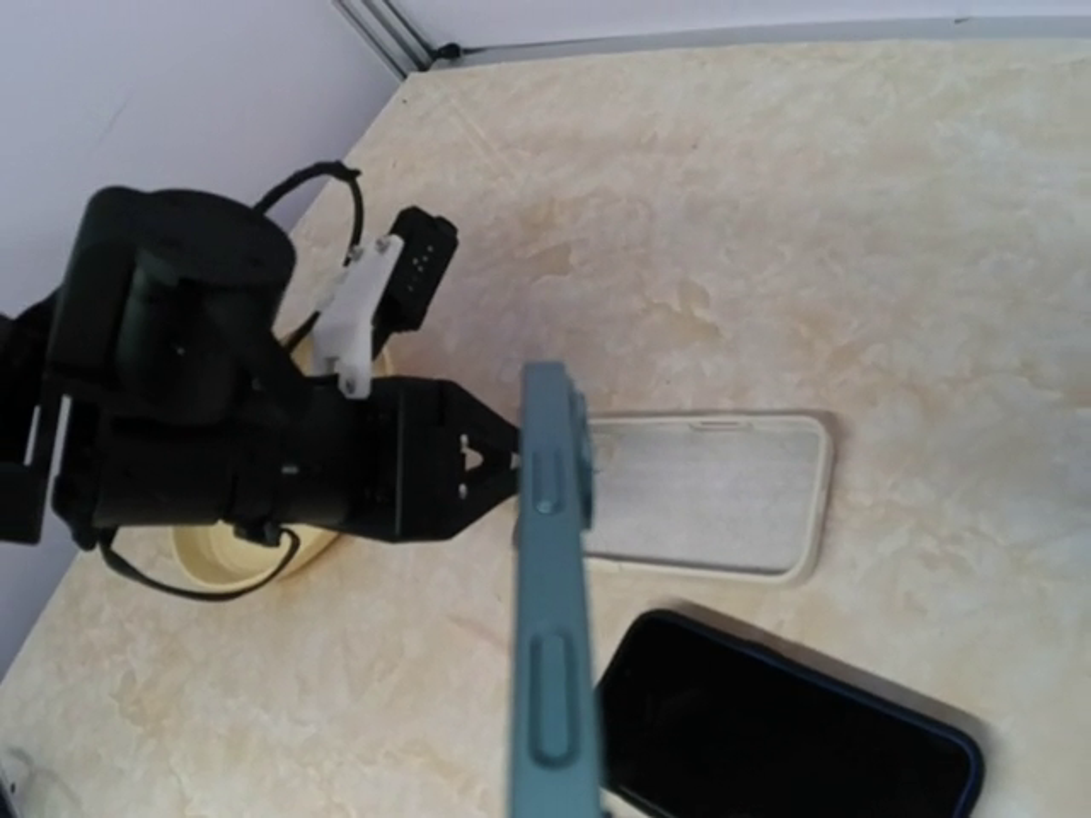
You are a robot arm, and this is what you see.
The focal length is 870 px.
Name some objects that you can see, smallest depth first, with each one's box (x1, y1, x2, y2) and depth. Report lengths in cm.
black smartphone: [598, 610, 984, 818]; 31.8 cm
white phone case: [585, 412, 834, 585]; 37.2 cm

